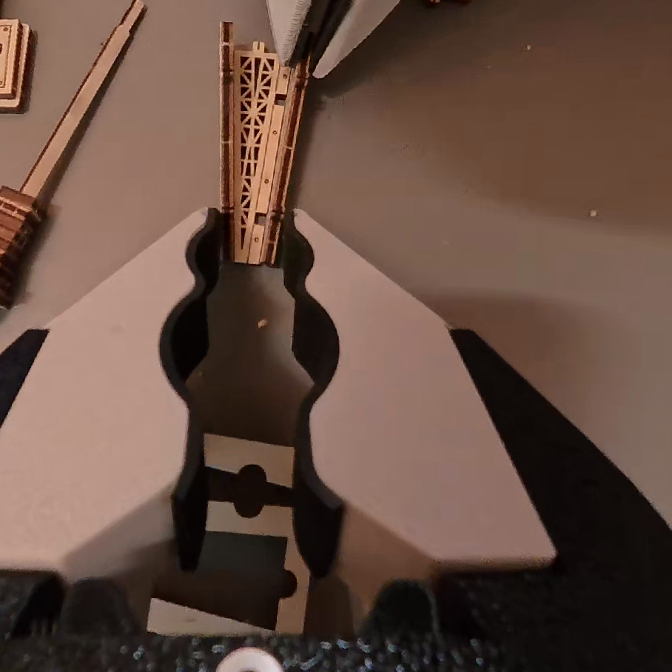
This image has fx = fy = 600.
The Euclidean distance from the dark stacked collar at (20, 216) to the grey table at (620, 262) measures fifteen centimetres.
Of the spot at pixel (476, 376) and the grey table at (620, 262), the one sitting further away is the grey table at (620, 262).
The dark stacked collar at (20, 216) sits thirteen centimetres from the camera.
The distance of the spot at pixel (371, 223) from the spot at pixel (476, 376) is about seven centimetres.
